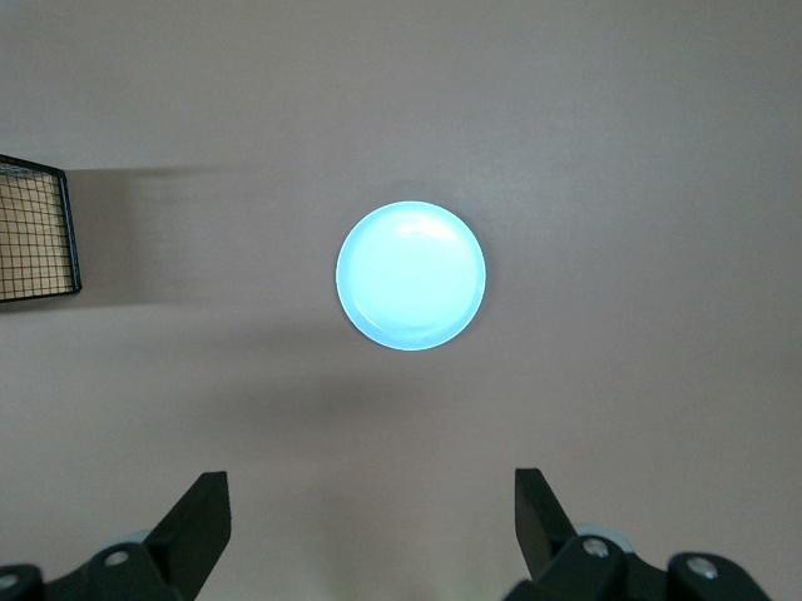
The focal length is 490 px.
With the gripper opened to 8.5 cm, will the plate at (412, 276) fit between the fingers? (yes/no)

No.

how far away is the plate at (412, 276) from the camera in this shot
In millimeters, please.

Roughly 615 mm.

